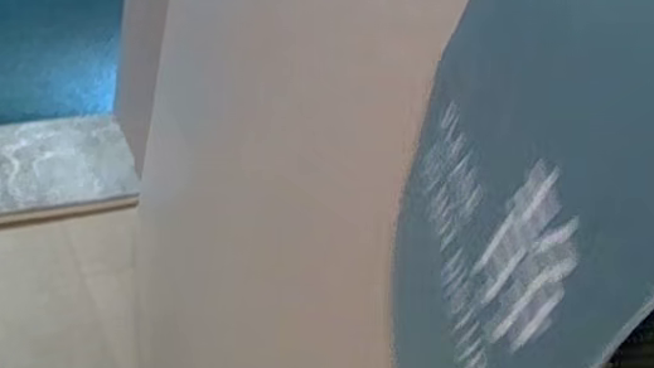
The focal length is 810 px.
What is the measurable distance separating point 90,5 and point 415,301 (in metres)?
1.88

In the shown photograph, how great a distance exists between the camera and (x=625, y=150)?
12.3cm

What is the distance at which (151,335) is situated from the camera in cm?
103.0

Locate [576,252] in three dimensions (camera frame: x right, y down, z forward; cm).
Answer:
(3.7, 1.1, 13.1)

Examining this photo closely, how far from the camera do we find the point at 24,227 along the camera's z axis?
1336mm

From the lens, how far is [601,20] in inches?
5.15

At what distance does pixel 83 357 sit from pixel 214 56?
0.66 m

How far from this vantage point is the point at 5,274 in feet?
4.12

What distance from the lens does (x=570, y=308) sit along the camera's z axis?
0.13m

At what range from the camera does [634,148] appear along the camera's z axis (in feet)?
0.40

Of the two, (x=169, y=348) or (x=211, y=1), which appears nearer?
(x=211, y=1)

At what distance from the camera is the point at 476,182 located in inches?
6.35

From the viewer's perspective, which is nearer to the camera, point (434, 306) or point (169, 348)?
point (434, 306)

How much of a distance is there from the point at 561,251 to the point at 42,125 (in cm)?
152.4

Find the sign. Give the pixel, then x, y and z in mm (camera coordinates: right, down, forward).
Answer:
[652,69], at (43, -15, 120)

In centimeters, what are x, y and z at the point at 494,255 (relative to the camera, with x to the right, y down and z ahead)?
(3.0, 1.3, 15.3)

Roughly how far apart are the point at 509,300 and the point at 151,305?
37.39 inches

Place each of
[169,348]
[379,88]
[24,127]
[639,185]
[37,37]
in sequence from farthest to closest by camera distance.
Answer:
[37,37] → [24,127] → [169,348] → [379,88] → [639,185]
